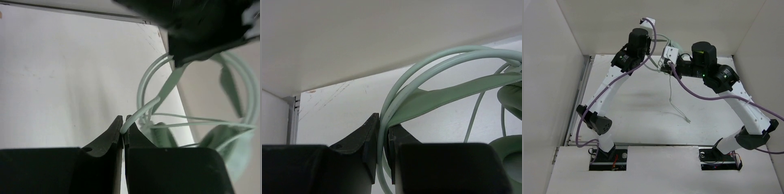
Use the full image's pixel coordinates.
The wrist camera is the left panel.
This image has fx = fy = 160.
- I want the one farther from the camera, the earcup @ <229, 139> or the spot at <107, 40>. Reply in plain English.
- Farther: the spot at <107, 40>
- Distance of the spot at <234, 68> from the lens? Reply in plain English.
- Looks like 9.2 inches.
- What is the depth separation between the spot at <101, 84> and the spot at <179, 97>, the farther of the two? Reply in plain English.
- by 5.5 inches
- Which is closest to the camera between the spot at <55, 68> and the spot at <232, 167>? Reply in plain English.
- I'd say the spot at <232, 167>.
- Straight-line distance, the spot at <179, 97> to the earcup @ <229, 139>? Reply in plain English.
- 21.4 inches
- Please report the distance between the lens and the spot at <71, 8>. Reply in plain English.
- 28.2 inches or so.
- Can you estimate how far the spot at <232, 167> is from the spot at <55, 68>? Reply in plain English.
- 22.1 inches or so.
